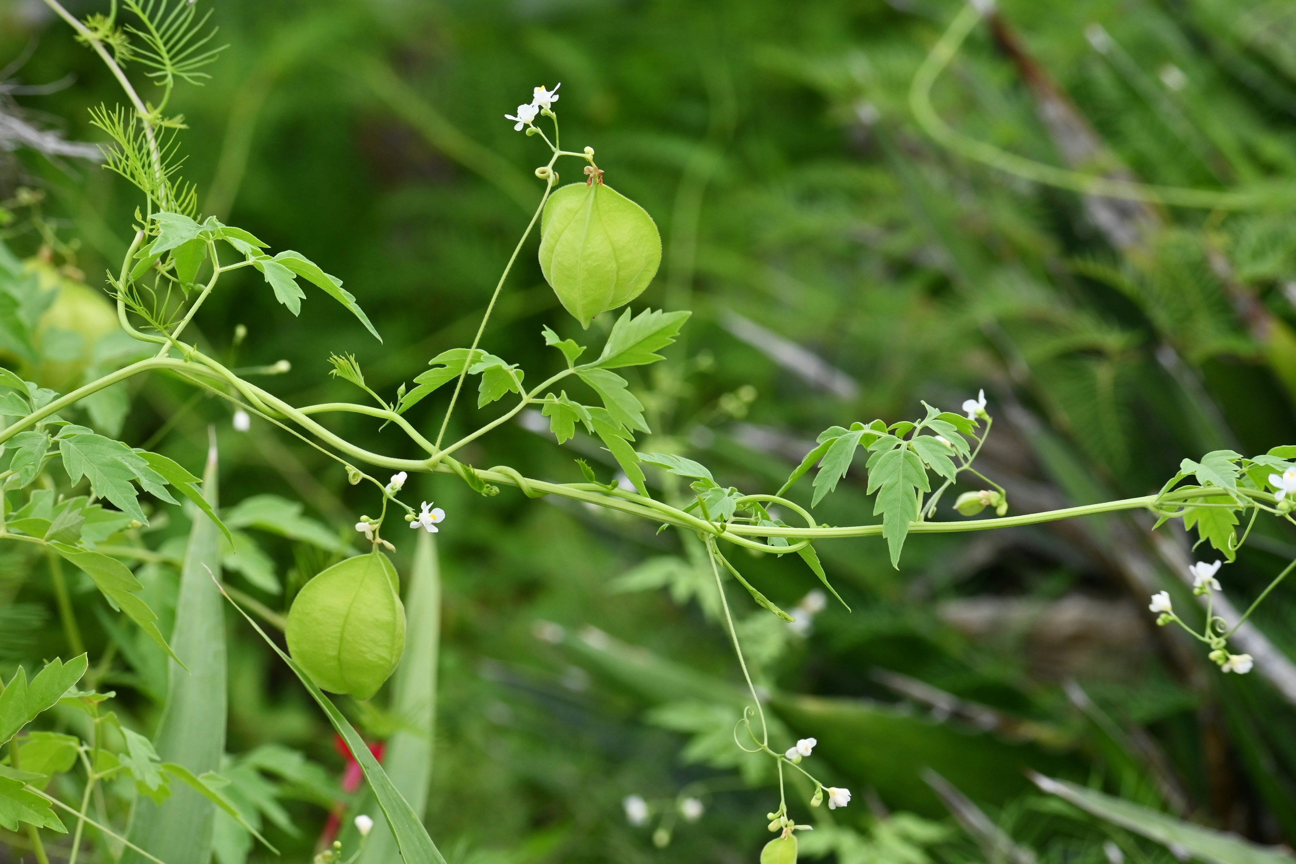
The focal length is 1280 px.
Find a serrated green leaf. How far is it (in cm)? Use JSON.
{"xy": [115, 587], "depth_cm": 26.9}
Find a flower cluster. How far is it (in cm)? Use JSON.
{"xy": [1209, 635], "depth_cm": 31.3}
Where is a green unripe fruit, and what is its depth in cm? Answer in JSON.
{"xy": [349, 626], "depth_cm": 28.8}
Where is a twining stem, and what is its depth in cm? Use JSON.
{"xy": [494, 298], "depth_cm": 27.6}
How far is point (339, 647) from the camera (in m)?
0.289
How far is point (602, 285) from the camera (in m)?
0.282
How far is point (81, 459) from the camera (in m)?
0.262
